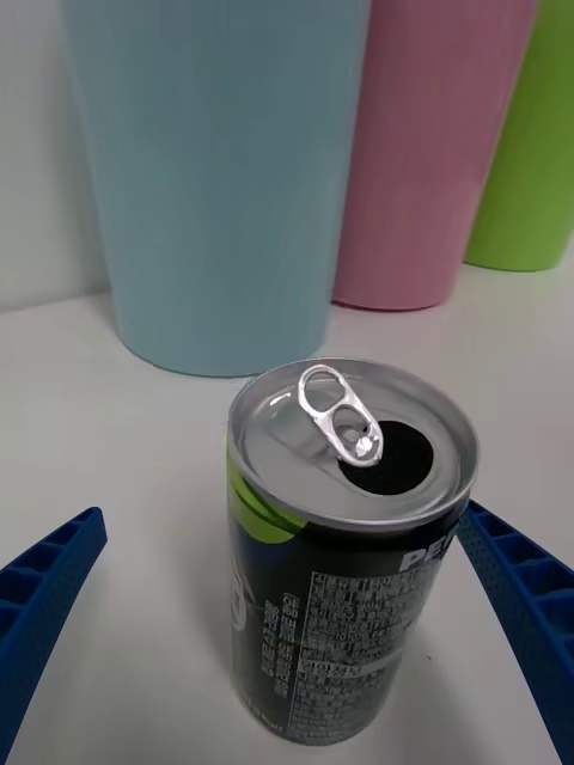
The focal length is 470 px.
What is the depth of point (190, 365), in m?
0.291
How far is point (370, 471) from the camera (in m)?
0.092
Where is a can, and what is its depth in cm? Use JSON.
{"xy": [346, 550], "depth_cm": 8.3}
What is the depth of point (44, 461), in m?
0.229
